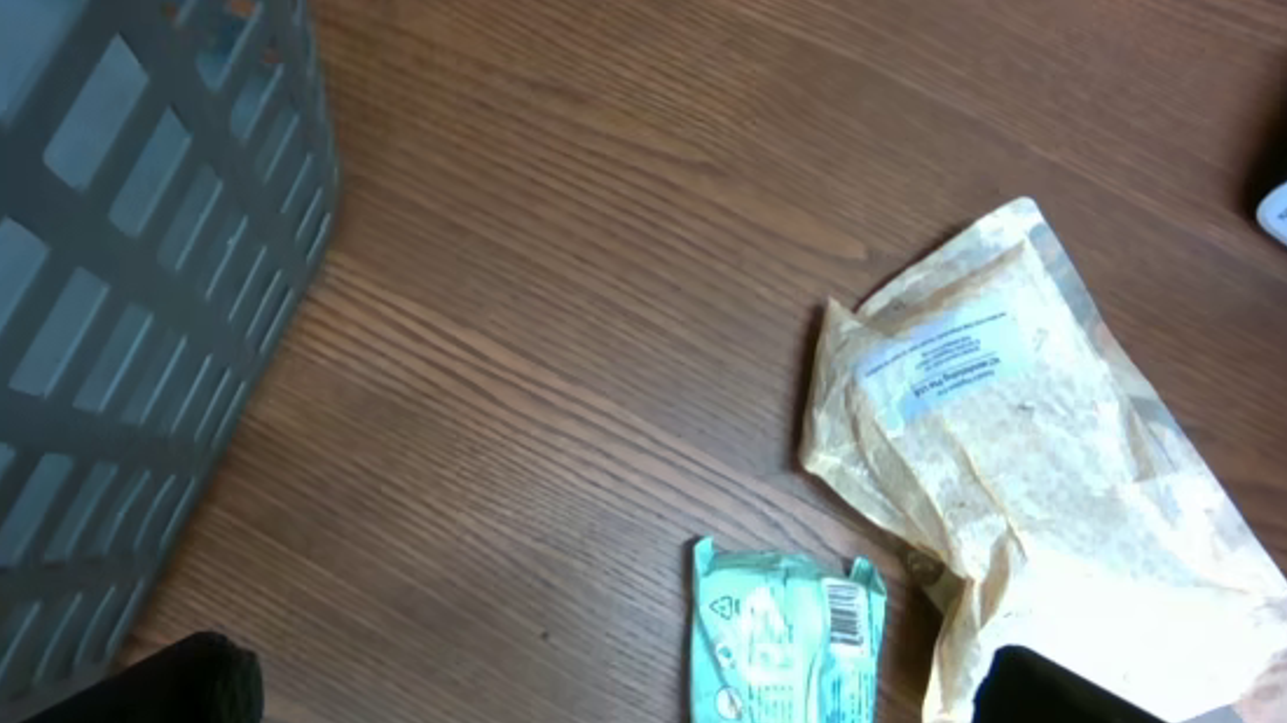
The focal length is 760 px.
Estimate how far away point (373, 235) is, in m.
0.328
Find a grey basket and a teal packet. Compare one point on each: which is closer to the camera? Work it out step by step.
Grey basket: at (99, 148), depth ≈ 14.0 cm
Teal packet: at (785, 639), depth ≈ 29.2 cm
Comparison: 14.0 < 29.2
Closer to the camera: grey basket
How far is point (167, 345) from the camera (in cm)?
20.2
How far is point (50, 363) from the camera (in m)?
0.153
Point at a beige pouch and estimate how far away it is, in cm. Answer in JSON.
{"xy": [993, 436], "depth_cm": 29.0}
